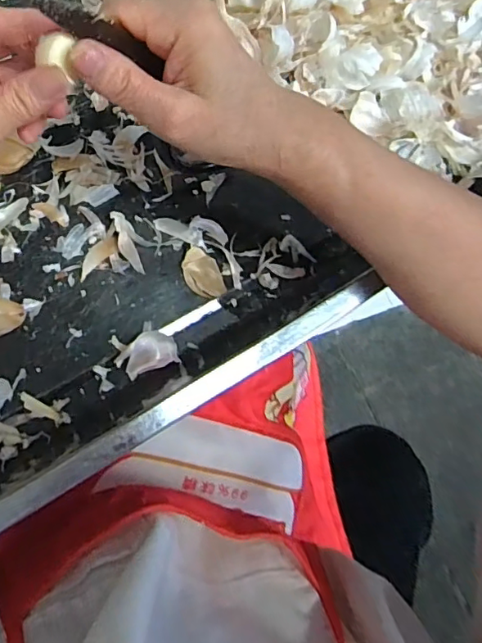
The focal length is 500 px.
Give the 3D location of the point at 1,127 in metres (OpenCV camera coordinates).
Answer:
(-0.102, -0.081, 0.188)

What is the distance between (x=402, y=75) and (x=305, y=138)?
0.207 metres

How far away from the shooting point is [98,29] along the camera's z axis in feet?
0.616

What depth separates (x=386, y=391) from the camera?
1.226 meters

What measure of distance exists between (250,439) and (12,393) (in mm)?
239

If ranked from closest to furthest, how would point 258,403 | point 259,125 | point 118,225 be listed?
point 259,125
point 118,225
point 258,403

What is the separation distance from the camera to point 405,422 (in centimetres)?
123.4

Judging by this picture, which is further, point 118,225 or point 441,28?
point 441,28

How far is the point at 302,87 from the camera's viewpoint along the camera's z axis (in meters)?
0.379

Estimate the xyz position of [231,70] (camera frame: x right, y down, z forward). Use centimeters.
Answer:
(-0.1, -11.1, 20.9)

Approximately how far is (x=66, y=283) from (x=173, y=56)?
6.79 inches

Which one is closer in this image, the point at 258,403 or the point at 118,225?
the point at 118,225

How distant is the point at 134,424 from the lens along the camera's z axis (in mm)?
281

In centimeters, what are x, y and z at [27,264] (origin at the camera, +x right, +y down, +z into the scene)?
(-13.9, -3.5, 31.5)

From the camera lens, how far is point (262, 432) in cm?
51.7

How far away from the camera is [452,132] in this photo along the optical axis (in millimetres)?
395

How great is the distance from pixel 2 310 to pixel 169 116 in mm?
161

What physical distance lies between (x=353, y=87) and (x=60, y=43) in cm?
26.5

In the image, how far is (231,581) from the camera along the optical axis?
1.081 feet

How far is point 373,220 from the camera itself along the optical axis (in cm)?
27.0

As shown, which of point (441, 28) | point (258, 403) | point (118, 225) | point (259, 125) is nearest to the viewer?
point (259, 125)

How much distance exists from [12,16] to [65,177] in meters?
0.150

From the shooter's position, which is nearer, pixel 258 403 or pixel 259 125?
pixel 259 125
